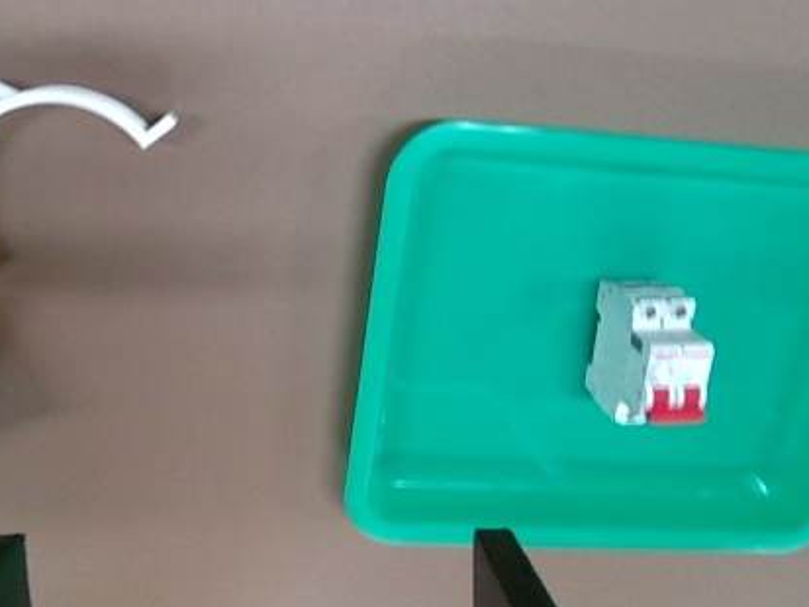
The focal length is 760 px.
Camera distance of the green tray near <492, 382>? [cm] The z-distance from the camera to the green tray near <492, 382> is 47.2 cm.
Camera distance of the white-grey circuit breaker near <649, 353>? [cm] The z-distance from the camera to the white-grey circuit breaker near <649, 353> is 40.0 cm.
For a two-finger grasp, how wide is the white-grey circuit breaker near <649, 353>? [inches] The real-world width of the white-grey circuit breaker near <649, 353> is close to 2.6 in.
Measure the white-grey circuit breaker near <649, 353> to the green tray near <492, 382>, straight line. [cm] Taking depth into account, the white-grey circuit breaker near <649, 353> and the green tray near <492, 382> are 10.0 cm apart.
